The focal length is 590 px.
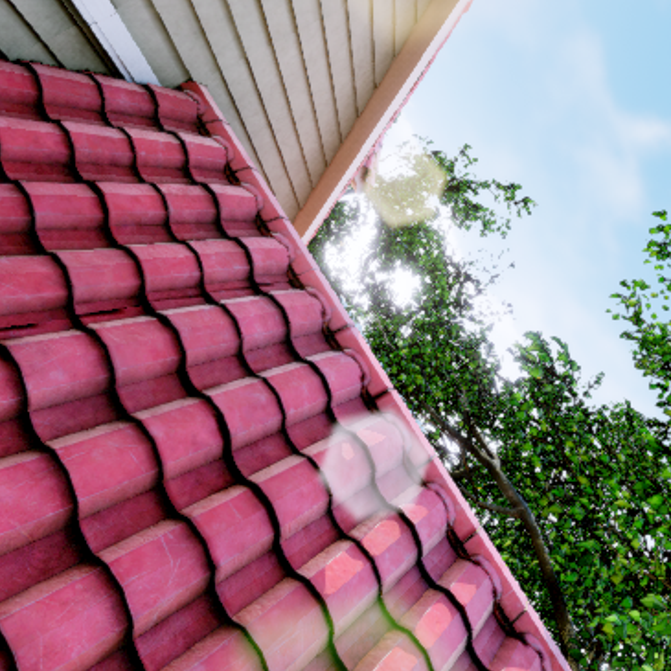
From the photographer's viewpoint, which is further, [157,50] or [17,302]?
[157,50]

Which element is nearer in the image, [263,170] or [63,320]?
[63,320]

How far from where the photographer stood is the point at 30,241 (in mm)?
3389

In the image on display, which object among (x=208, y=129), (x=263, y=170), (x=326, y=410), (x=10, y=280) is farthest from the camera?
(x=263, y=170)

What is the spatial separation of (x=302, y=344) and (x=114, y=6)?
260 cm

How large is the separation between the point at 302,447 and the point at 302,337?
854 millimetres

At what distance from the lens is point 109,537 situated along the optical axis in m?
2.78

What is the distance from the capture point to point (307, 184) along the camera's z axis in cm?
753

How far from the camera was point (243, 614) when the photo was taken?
290 cm

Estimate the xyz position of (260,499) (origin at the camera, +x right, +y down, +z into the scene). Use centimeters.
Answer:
(-39, 86, 323)

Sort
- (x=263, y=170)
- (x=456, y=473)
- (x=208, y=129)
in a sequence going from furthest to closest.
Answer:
1. (x=456, y=473)
2. (x=263, y=170)
3. (x=208, y=129)

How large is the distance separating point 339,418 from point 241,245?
4.59 ft

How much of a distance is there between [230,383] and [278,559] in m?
1.03

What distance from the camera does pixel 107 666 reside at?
2.54 metres

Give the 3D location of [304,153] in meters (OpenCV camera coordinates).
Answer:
(-0.34, -2.13, 6.80)

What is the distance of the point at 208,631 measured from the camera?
2.81 meters

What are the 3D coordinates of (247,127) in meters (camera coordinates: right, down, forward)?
(-0.86, -2.08, 5.86)

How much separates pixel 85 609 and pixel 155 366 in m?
1.23

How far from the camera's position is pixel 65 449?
2.80 metres

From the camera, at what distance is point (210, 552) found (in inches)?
114

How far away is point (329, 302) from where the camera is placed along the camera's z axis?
4.44 m

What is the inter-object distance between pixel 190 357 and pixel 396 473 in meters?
1.58

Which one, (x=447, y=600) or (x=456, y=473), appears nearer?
(x=447, y=600)
